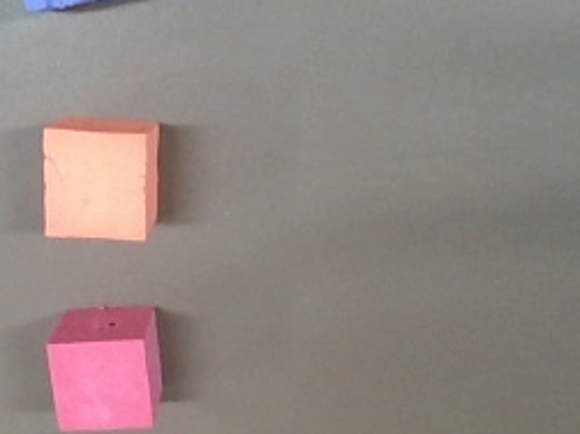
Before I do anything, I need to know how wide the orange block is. Around 6.3 centimeters
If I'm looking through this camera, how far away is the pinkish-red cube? Around 53.9 centimeters
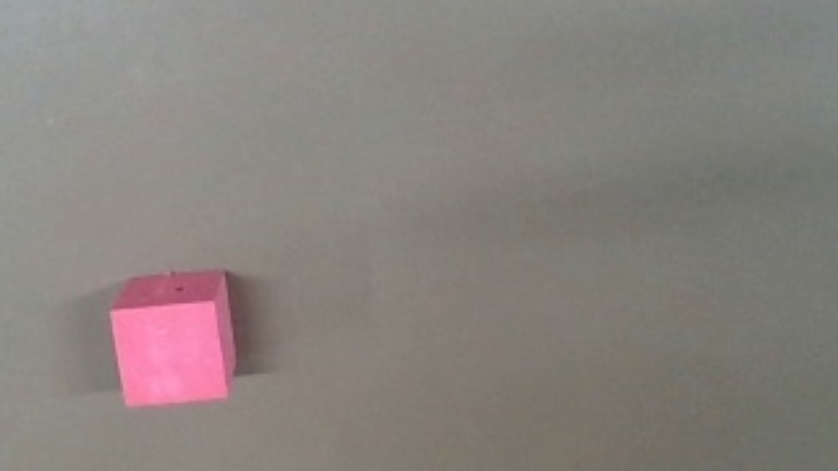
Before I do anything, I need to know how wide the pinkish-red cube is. Around 6.5 centimeters
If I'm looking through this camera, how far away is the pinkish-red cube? Around 57.1 centimeters
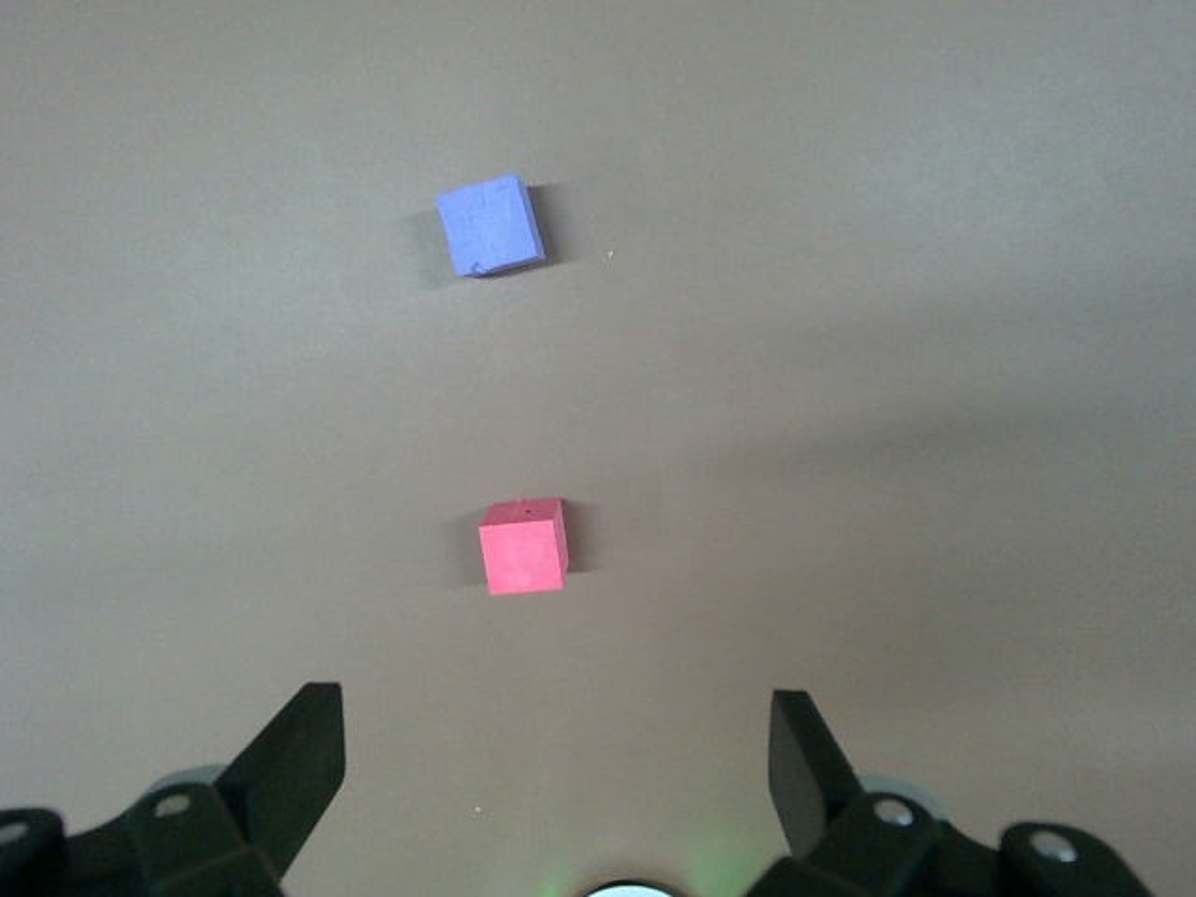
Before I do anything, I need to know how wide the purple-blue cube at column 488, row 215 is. Around 6.5 centimeters
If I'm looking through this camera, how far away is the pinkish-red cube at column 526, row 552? Around 57.5 centimeters
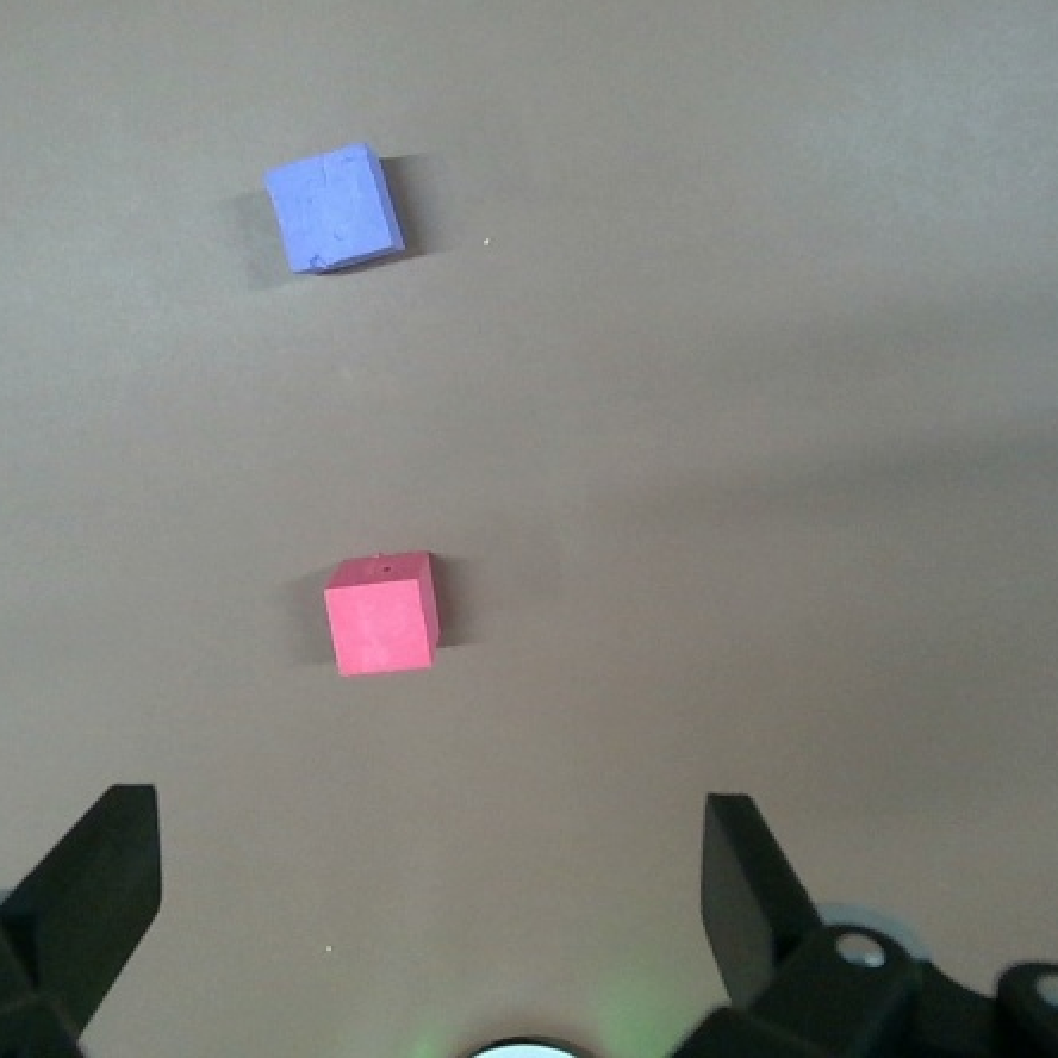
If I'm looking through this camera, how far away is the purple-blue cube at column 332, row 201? Around 52.3 centimeters
